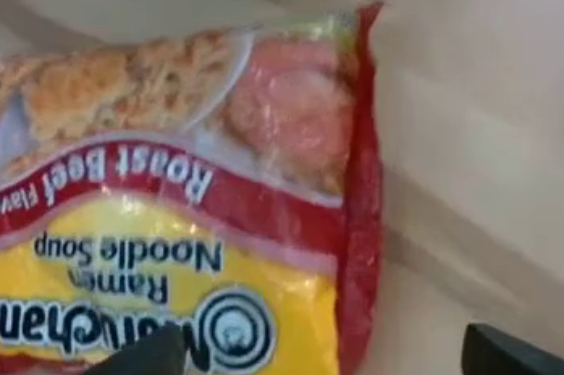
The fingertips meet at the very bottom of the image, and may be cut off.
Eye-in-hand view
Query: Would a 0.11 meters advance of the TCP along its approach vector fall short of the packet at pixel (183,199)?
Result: No.
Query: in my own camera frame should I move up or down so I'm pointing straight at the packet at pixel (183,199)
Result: up
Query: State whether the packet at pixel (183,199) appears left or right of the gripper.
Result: left
